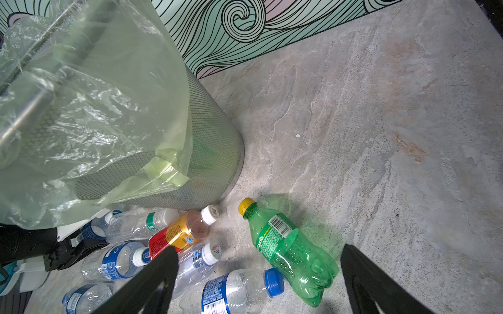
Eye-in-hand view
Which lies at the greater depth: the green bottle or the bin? The bin.
